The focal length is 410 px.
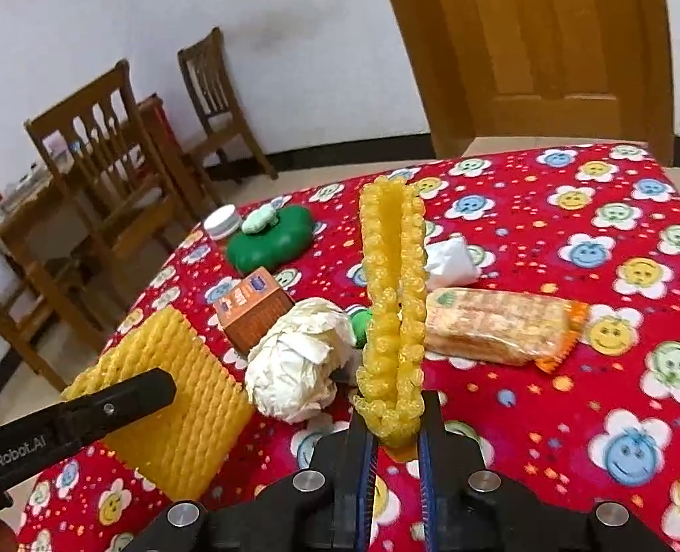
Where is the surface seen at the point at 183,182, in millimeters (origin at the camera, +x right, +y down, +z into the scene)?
(-624, -367, 1517)

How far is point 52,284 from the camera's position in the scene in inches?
46.33

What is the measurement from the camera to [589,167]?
315 millimetres

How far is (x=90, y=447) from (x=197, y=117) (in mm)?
2260

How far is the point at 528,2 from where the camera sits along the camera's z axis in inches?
46.58

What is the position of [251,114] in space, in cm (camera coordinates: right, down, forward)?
(-49.8, -86.9, 208.7)

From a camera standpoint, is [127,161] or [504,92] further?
[504,92]

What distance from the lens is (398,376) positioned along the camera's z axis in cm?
9.8

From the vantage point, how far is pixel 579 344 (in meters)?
0.192

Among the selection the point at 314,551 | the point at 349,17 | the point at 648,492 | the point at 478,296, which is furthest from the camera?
the point at 349,17

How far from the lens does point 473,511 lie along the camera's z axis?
0.068 metres

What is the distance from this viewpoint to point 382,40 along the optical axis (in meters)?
1.440

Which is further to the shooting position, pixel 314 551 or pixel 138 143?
pixel 138 143

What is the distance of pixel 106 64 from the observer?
2233mm

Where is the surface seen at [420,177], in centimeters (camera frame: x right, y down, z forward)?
(7.9, -9.9, 40.0)

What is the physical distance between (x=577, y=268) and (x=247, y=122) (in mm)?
2194

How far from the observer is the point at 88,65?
6.967ft

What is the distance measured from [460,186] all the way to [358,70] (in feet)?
4.796

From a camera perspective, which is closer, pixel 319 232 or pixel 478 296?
pixel 478 296

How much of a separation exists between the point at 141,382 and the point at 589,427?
20.1 centimetres

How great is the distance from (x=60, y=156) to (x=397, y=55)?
4.251 ft

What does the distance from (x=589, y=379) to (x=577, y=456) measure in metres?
0.043

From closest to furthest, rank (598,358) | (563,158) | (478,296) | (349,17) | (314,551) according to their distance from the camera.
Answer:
(314,551)
(598,358)
(478,296)
(563,158)
(349,17)
